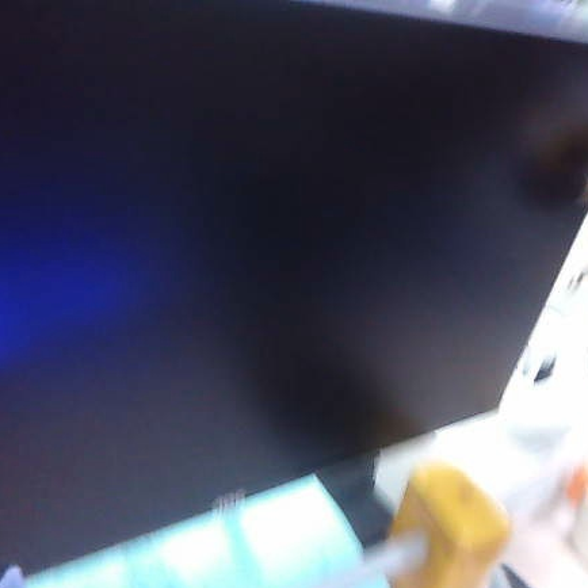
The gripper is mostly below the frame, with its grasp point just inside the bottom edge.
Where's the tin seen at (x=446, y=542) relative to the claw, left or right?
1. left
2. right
2. right
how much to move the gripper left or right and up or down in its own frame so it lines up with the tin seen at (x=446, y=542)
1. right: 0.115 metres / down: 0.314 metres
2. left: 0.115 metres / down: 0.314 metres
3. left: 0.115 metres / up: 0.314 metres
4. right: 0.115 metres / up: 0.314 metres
1. right: 0.115 metres / down: 0.314 metres
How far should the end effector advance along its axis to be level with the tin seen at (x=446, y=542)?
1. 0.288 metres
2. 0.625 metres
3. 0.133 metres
1. 0.288 metres
